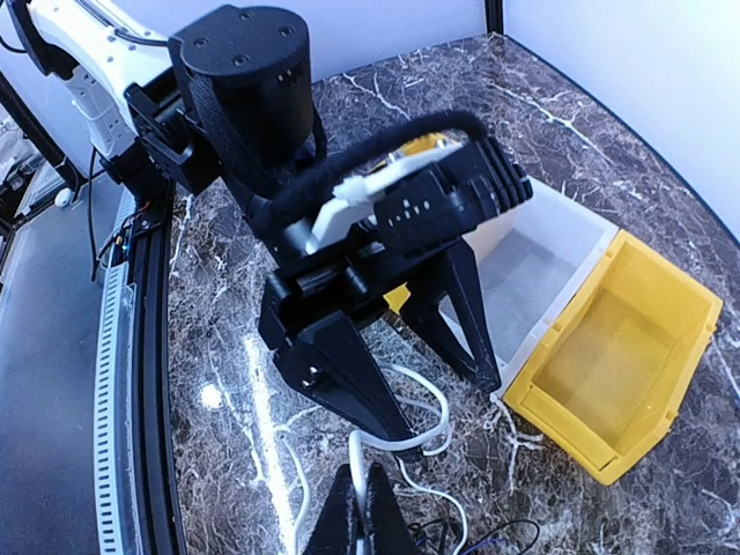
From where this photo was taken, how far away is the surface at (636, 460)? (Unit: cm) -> ~22.1 centimeters.
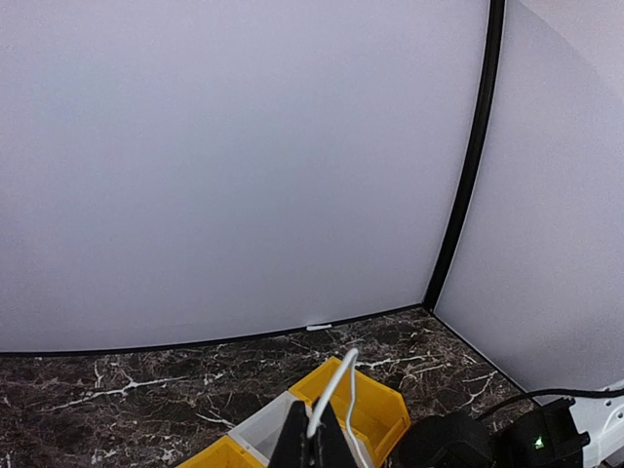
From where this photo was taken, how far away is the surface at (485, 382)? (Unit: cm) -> ~61.4 centimeters.
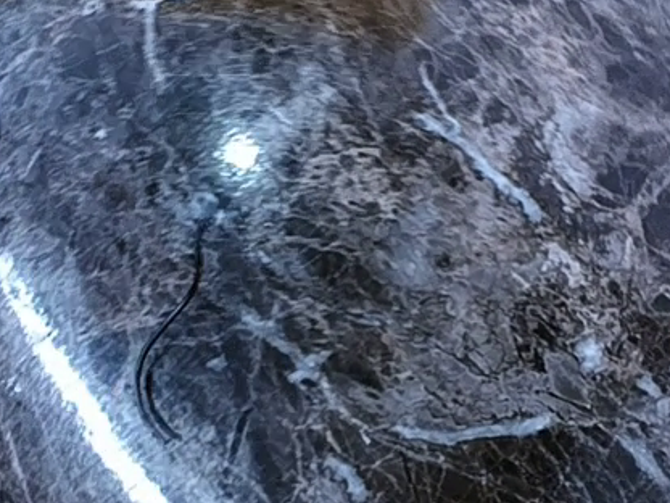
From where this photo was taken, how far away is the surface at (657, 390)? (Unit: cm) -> ~12.8 centimeters.
